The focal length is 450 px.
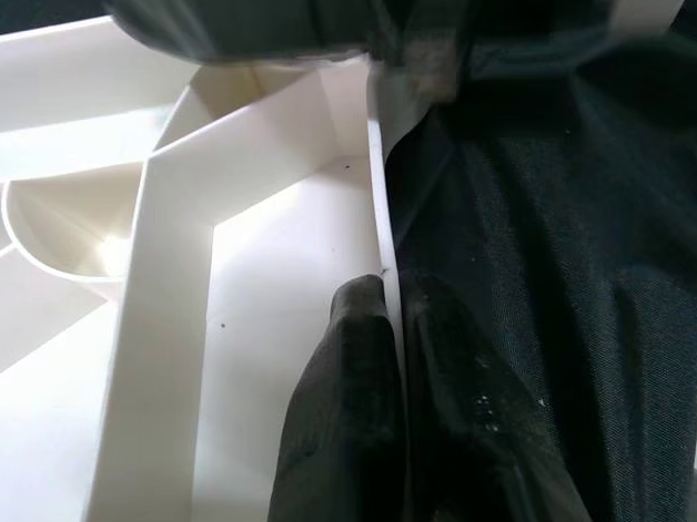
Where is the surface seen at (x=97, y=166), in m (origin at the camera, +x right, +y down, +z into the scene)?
(-0.079, -0.030, 0.143)

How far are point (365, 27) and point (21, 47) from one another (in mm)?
163

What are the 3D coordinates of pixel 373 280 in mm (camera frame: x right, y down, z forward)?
(5, 4, 88)

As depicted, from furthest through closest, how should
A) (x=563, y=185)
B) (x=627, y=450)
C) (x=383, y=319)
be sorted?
(x=563, y=185) → (x=627, y=450) → (x=383, y=319)

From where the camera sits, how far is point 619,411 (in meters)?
0.112

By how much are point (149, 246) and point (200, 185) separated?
3.1 centimetres

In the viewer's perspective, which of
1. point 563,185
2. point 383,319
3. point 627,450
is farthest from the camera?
point 563,185

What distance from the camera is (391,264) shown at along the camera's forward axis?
0.090 metres

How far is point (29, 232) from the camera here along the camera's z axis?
138 mm

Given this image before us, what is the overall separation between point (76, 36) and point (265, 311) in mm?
125

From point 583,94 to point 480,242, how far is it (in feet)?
0.235

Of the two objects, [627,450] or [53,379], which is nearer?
[627,450]

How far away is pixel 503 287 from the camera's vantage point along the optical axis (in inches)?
5.33

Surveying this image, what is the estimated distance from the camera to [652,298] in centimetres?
12.9

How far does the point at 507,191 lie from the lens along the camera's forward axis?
15.1cm

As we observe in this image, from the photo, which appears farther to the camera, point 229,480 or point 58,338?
point 58,338

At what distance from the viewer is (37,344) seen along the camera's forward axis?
164mm

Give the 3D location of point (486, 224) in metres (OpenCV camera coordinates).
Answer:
(0.045, -0.012, 0.147)

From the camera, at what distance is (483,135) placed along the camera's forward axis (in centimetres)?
16.6

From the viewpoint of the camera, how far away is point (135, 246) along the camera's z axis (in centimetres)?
12.5

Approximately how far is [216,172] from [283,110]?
0.031 m

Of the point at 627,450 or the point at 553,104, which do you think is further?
the point at 553,104

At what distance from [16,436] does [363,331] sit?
0.477 feet
